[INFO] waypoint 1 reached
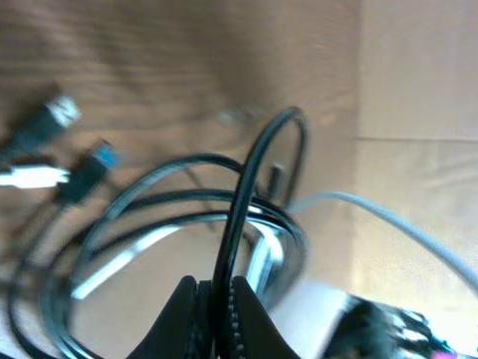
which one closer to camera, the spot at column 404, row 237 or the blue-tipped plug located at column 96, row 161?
I'd say the blue-tipped plug located at column 96, row 161.
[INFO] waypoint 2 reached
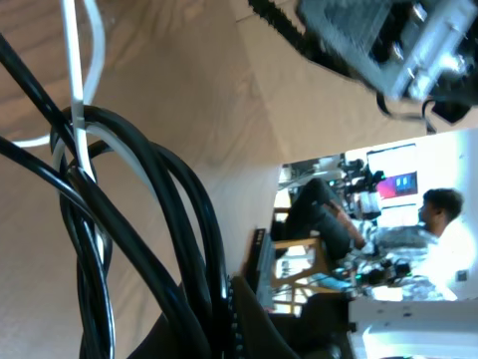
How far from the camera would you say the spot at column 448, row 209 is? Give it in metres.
Depth: 1.982 m.
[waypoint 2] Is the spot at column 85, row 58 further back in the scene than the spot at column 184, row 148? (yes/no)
no
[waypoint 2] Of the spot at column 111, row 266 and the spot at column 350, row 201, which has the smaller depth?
Pretty sure it's the spot at column 111, row 266.
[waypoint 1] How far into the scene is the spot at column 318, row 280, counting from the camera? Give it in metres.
Depth: 0.608 m.
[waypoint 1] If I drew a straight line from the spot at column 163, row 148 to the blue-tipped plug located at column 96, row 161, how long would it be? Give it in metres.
0.057 m or so.
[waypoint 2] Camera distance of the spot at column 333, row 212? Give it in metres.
Depth: 2.004 m.
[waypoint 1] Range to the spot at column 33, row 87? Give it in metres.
0.150 m, roughly.
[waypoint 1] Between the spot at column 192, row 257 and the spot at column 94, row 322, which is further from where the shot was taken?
The spot at column 192, row 257 is further away.
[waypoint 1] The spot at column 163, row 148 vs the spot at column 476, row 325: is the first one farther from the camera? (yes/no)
no
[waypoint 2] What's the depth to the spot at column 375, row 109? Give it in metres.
Somewhere near 0.834 m.
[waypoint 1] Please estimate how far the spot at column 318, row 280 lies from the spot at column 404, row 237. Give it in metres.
Around 0.288 m, point to point.
